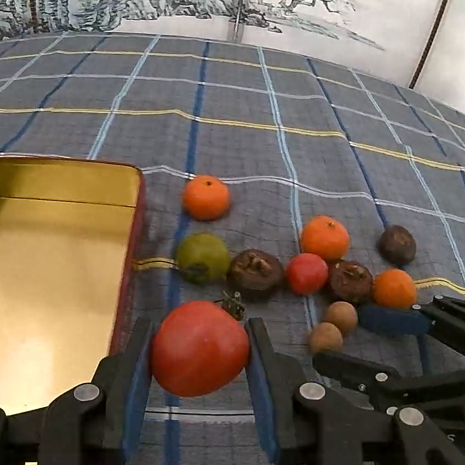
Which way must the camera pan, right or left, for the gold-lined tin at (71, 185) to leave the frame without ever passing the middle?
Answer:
right
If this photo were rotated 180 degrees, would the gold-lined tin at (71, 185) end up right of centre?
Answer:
yes
